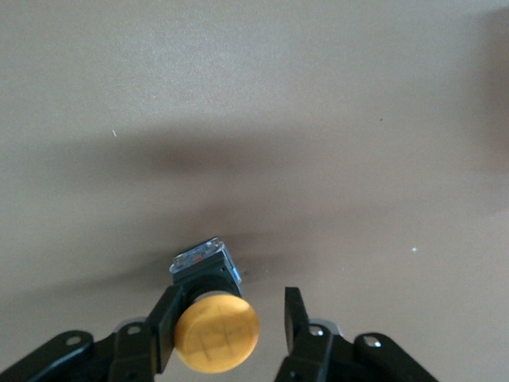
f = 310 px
**I'm curious how wide the orange-yellow button is.
1. 70 mm 2. 36 mm 3. 19 mm 4. 135 mm**
2

**How far away does the orange-yellow button sit from the point where this was shot?
1. 62 mm 2. 130 mm**
2

